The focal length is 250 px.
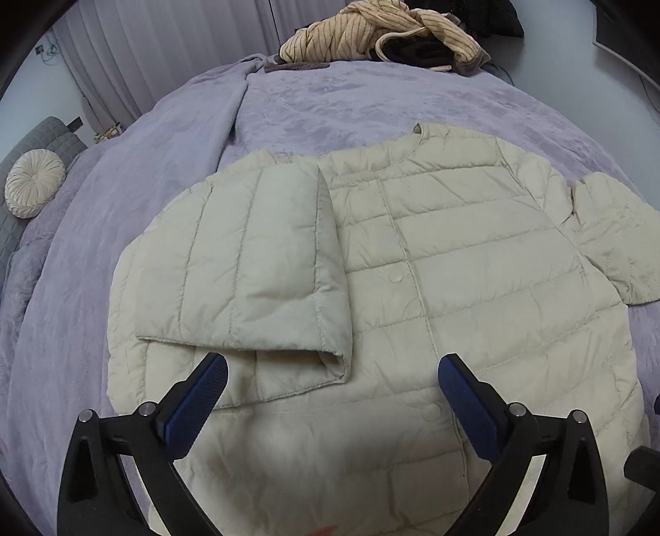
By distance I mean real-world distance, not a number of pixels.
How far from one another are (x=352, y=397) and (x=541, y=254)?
0.174 meters

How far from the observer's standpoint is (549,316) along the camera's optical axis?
123mm

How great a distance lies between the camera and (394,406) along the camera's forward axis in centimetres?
11.8

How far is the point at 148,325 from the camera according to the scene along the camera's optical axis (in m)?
0.131

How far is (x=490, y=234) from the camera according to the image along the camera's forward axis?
0.161 meters

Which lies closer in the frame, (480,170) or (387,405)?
(387,405)

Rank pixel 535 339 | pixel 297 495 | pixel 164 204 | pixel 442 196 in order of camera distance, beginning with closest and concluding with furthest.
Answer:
pixel 297 495 → pixel 535 339 → pixel 442 196 → pixel 164 204

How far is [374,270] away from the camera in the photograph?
158 millimetres

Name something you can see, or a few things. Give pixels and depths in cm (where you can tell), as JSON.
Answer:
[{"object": "lavender bedspread", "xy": [330, 103], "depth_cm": 36.4}, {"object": "cream quilted jacket", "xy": [453, 268], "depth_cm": 14.9}, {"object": "crumpled striped beige garment", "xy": [371, 37]}, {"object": "round pleated cushion", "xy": [35, 188]}]

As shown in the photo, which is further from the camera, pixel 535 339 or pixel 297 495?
pixel 535 339

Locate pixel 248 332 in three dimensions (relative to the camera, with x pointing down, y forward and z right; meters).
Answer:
(0.025, 0.112, -0.040)

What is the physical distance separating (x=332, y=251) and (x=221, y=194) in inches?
3.52

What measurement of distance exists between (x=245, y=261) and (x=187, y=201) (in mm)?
89

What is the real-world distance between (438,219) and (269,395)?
163 mm

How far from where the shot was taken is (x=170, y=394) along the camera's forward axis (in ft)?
0.230

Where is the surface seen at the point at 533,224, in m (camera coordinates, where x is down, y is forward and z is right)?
(-0.046, 0.161, 0.170)

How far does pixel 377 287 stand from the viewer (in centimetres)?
15.1

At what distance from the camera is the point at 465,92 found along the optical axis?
1.133 ft
